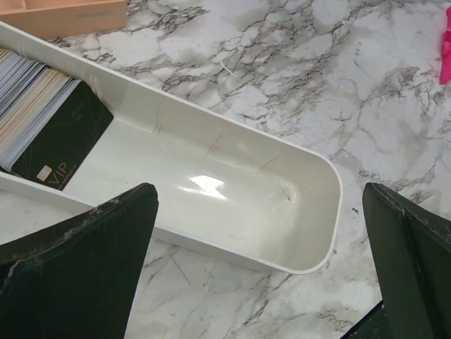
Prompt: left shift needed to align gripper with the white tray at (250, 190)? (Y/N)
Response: Y

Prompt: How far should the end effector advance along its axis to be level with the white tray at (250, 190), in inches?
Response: 4.6

